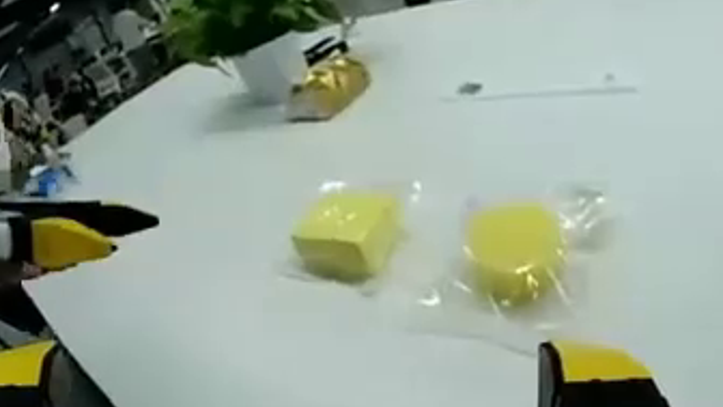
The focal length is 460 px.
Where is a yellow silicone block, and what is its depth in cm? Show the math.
Pixel: (347, 233)
Edge pixels: (293, 234), (399, 234)
Apparent span = 399 - 293 = 106 px
True span ≈ 9.9 cm
Depth = focal length × true span / apparent span = 460 × 9.9 / 106 = 43.0 cm
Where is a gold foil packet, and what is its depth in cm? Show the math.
Pixel: (336, 82)
Edge pixels: (292, 119), (359, 62)
Apparent span = √((359 - 292)² + (119 - 62)²) = 88 px
True span ≈ 15.7 cm
Depth = focal length × true span / apparent span = 460 × 15.7 / 88 = 82.1 cm
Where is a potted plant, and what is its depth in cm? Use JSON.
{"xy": [246, 13], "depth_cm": 86.9}
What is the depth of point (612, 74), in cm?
49.5
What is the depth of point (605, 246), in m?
0.293
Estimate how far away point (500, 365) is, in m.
0.257
